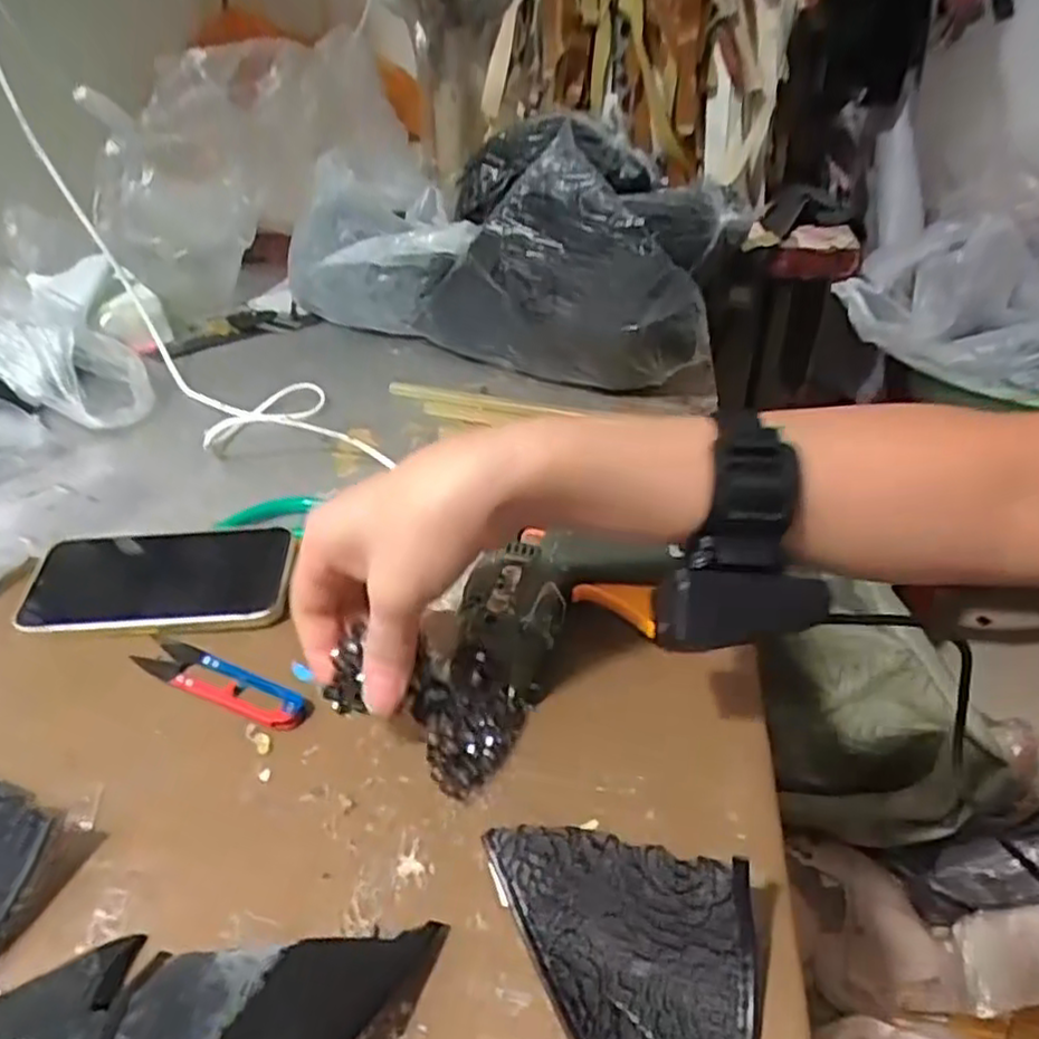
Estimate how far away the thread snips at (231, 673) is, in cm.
42.3
